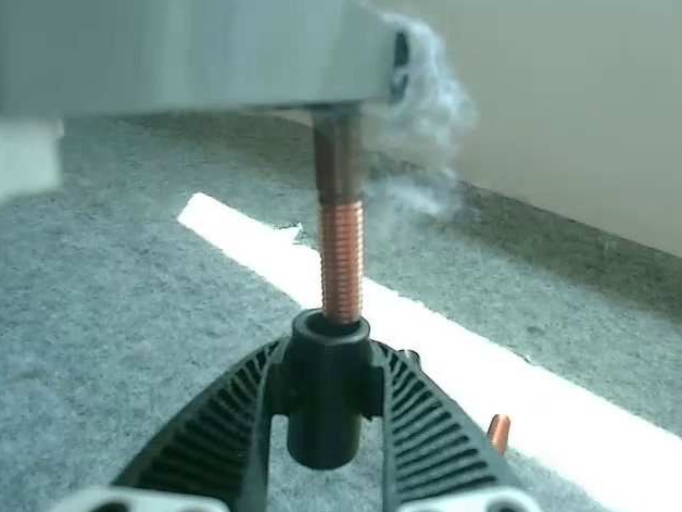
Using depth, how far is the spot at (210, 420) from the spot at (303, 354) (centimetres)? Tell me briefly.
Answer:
The Euclidean distance from the spot at (210, 420) to the spot at (303, 354) measures 3 centimetres.
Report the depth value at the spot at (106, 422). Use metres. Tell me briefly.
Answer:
From the lens, the spot at (106, 422) is about 0.24 metres away.
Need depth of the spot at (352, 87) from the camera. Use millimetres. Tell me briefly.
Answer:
In this image, the depth of the spot at (352, 87) is roughly 73 millimetres.
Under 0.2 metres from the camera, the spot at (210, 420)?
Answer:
Yep.
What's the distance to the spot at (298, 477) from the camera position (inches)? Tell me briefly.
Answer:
The z-distance from the camera to the spot at (298, 477) is 9 inches.
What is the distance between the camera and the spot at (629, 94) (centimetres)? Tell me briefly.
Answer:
Relative to the camera, the spot at (629, 94) sits at a depth of 38 centimetres.
